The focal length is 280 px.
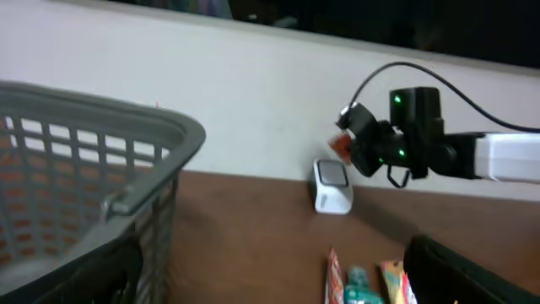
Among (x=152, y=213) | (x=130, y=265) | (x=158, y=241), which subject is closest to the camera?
(x=130, y=265)

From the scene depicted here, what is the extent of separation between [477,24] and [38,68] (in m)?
1.016

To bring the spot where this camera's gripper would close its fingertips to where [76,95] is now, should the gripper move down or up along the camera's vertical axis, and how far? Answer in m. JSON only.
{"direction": "up", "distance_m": 0.097}

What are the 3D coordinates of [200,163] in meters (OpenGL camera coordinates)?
(-0.186, -0.028, -0.713)

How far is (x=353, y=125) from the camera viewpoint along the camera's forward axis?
506 millimetres

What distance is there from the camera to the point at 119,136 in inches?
12.01

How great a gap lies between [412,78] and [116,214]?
70.4 centimetres

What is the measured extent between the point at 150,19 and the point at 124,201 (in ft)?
1.755

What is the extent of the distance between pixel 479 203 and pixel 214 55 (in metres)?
0.831

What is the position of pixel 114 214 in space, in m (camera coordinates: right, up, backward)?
(-0.097, -0.038, -0.168)

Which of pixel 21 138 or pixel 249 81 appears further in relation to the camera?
pixel 249 81

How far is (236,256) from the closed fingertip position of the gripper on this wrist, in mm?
425

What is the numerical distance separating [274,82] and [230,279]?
425mm

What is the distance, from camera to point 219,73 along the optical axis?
623 millimetres

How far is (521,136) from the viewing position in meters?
0.322

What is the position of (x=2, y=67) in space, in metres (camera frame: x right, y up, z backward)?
(-0.577, 0.181, -0.582)

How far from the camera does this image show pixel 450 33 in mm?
657

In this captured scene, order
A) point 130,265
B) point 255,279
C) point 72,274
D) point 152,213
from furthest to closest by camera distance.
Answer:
point 255,279, point 152,213, point 130,265, point 72,274

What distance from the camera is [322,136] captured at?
0.700 metres

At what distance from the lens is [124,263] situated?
85 mm

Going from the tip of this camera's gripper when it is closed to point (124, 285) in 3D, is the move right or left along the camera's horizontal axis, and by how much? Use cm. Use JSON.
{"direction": "left", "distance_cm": 4.6}

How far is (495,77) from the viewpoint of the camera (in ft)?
2.275

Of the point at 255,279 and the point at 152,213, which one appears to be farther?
the point at 255,279

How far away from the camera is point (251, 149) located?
0.699 m

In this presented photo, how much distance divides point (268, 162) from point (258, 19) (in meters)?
0.341

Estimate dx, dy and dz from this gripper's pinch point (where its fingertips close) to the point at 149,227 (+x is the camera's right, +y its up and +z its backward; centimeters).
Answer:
(-10.0, -2.8, -13.1)

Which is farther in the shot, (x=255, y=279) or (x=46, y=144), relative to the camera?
(x=255, y=279)
